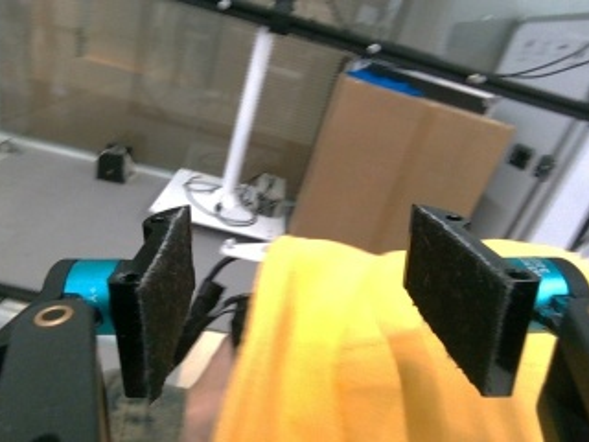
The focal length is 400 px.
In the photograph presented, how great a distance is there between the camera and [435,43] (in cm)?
236.2

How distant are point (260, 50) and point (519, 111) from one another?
1320mm

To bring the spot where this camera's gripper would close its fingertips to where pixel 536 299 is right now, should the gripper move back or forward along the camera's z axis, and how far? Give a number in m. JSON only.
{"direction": "back", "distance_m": 0.036}

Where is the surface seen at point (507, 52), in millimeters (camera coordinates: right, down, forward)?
(1192, -951, 2354)

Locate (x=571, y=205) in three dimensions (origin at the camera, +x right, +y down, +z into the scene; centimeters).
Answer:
(125.3, -7.1, 192.4)

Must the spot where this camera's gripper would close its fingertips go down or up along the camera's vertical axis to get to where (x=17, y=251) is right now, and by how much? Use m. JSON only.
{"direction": "down", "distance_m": 0.105}

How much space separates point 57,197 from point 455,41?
2296 millimetres

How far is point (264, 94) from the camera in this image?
2181 mm

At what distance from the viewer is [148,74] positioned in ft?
6.844

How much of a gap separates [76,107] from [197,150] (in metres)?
0.710

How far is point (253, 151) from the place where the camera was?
2.297m

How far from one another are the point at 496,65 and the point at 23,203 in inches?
103.26

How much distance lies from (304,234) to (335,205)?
7.58 inches

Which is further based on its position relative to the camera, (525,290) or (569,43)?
(569,43)

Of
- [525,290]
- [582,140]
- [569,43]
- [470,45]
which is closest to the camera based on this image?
[525,290]

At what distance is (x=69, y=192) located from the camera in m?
1.835

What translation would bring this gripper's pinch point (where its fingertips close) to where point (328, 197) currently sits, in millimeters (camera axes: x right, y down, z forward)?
(144, -105, 1638)

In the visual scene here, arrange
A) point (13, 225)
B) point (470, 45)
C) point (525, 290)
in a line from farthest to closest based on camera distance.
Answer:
point (470, 45), point (13, 225), point (525, 290)

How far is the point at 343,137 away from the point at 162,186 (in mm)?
1076

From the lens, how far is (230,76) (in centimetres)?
212.8

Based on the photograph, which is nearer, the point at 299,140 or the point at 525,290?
the point at 525,290

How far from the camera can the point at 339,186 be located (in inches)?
68.27

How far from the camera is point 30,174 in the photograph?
1.897 meters

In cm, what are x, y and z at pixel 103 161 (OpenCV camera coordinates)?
(-98.5, -30.9, 198.4)

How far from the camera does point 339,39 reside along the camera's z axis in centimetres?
89.2

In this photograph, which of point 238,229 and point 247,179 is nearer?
point 238,229

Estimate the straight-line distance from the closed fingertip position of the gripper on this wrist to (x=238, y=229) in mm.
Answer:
1697
